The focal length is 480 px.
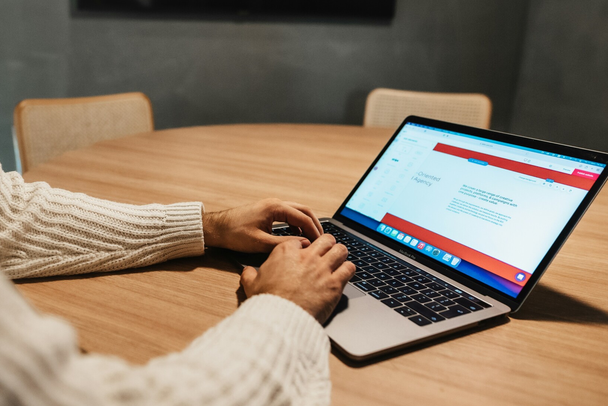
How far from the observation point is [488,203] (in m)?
0.68

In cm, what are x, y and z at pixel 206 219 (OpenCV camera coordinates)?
(-15, 3, 76)

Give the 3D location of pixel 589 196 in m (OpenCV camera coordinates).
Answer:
(0.35, -0.01, 0.59)

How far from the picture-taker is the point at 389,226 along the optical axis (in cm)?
77

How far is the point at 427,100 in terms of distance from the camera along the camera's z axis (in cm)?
214

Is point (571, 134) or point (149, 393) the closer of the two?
point (149, 393)

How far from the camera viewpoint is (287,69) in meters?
2.89

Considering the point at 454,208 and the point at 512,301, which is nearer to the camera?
the point at 512,301

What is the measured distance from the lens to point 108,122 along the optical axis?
5.82 feet

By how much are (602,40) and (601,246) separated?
2079 mm

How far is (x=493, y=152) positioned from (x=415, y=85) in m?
2.44

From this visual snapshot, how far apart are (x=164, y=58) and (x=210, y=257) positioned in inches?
89.0

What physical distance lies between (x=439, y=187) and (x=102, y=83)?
2.42 metres

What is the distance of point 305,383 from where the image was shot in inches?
17.2

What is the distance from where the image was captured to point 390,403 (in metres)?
0.44

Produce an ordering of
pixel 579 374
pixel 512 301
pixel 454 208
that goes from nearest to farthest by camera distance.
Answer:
pixel 579 374 → pixel 512 301 → pixel 454 208

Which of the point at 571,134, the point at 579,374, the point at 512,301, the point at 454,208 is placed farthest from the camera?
the point at 571,134

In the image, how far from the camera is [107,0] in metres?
2.53

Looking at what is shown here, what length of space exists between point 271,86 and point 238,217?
2.30 metres

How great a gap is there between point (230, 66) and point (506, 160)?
2.36m

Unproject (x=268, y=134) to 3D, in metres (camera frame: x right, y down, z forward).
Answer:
(-0.12, -0.24, 1.67)

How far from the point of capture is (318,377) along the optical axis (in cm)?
45
